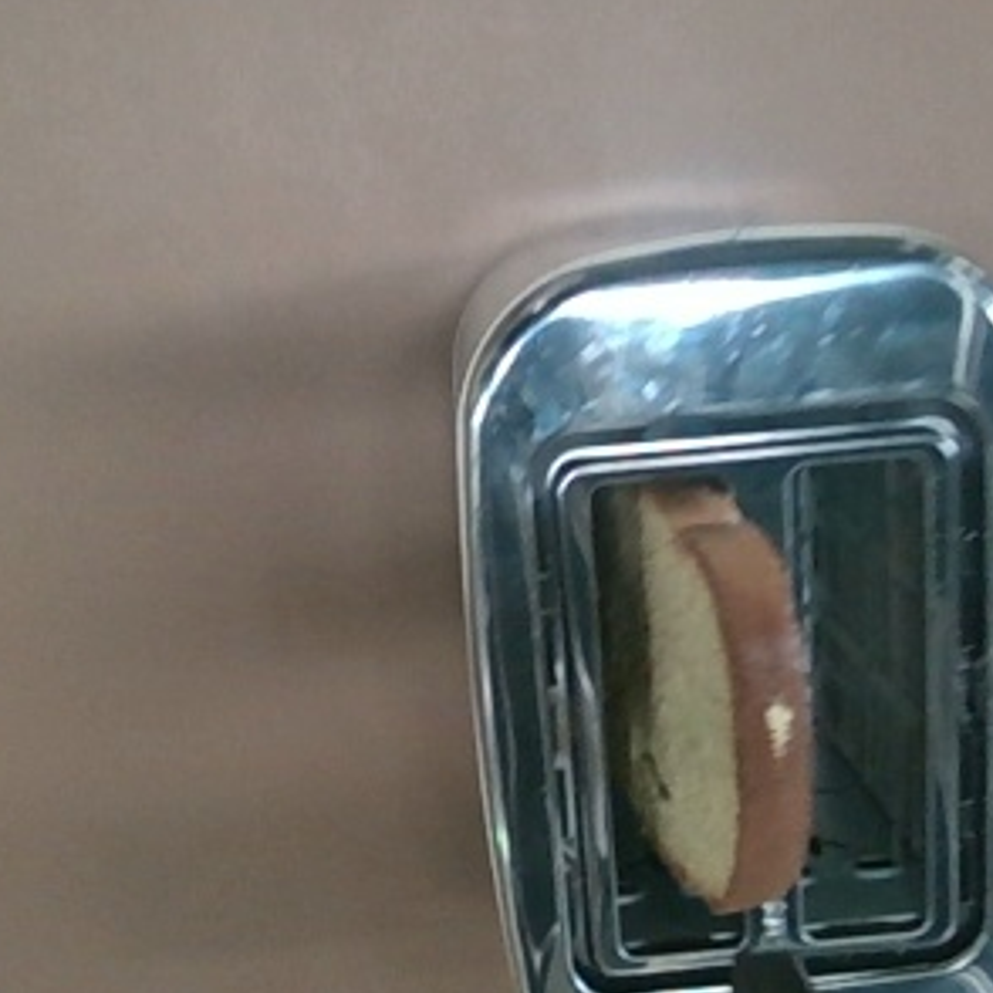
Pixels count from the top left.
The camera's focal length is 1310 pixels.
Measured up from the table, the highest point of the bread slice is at 23 cm.
